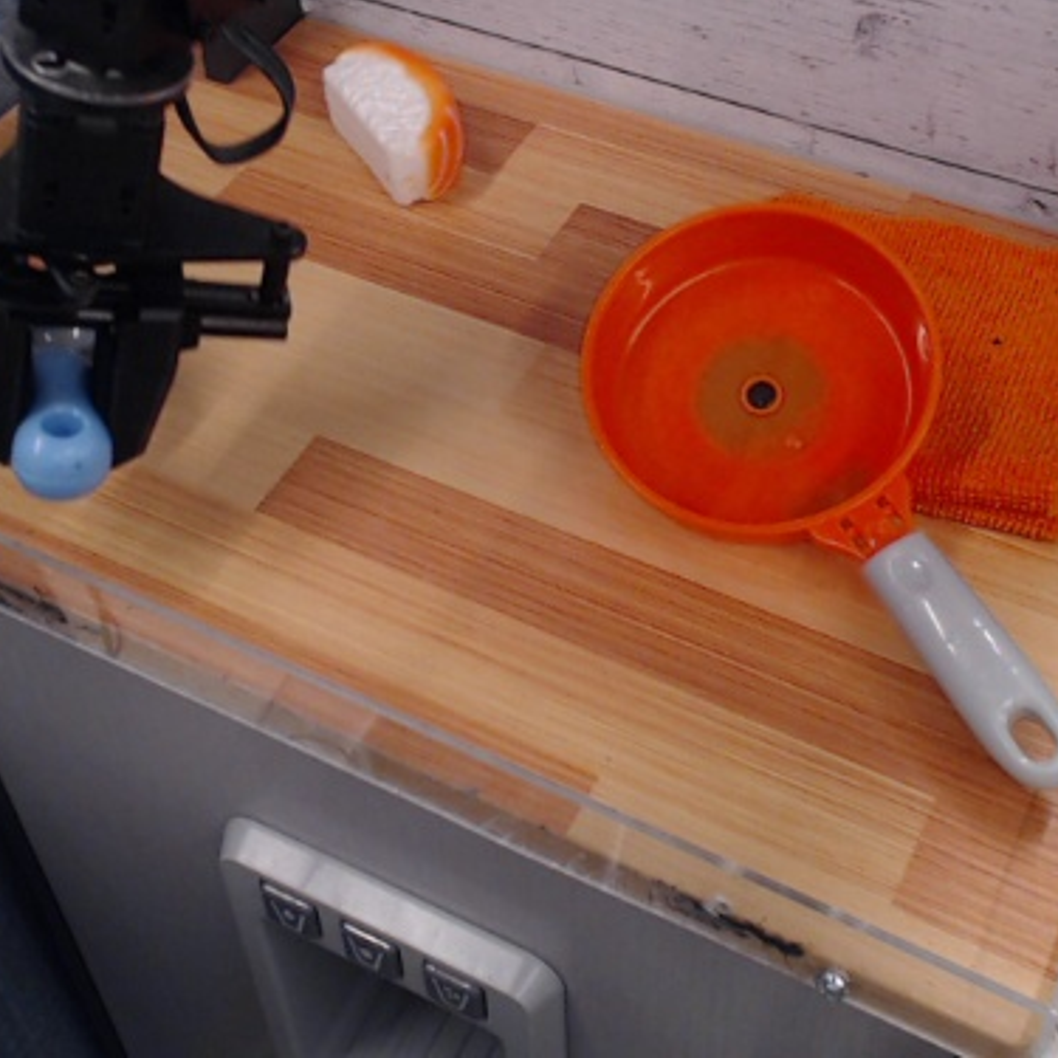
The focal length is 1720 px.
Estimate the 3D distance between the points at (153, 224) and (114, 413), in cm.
5.4
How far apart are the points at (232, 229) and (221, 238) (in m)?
0.005
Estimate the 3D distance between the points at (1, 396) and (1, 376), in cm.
0.6
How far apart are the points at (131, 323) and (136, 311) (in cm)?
0.4
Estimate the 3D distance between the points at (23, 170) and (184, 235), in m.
0.04
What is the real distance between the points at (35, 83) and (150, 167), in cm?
3.3
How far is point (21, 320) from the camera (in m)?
0.39
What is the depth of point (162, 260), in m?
0.39
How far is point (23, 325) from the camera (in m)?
0.39
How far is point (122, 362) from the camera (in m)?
0.41
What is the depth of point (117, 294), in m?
0.40
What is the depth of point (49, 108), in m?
0.36
